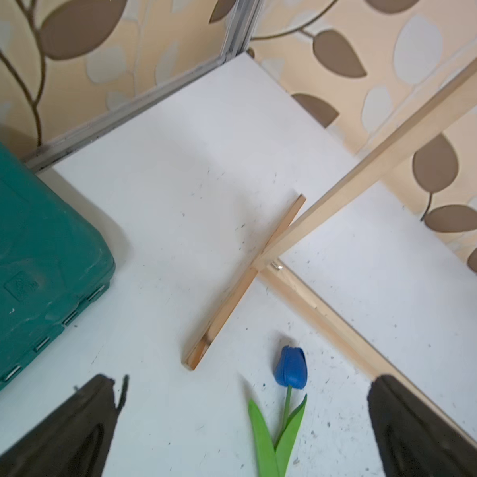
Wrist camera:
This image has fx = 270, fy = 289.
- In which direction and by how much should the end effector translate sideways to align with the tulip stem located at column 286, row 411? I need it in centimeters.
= right: 4.5
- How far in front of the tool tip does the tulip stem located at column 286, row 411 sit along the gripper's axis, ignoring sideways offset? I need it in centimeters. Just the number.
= 11.4
